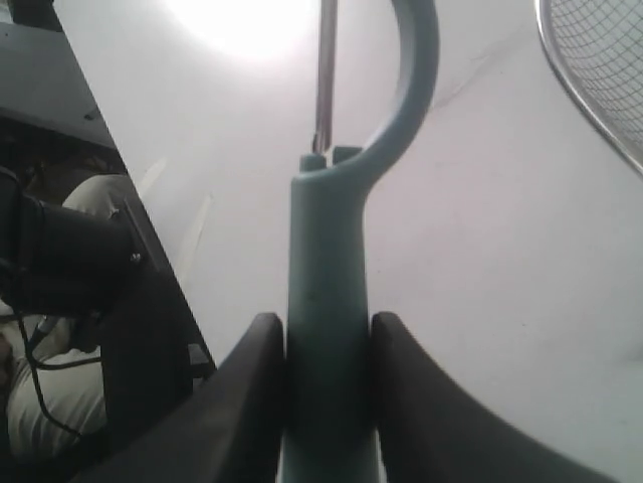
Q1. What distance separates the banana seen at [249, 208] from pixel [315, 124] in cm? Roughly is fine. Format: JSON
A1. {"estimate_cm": null}

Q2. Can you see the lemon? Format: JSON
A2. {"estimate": false}

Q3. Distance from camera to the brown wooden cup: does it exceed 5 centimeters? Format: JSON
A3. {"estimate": null}

Q4. Where in the image do you see a peeler, and how far from the camera (in cm)? Format: JSON
A4. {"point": [327, 303], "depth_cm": 11}

Q5. For this image, is pixel [208, 67] less than 33 centimeters away from the camera? Format: JSON
A5. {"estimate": false}

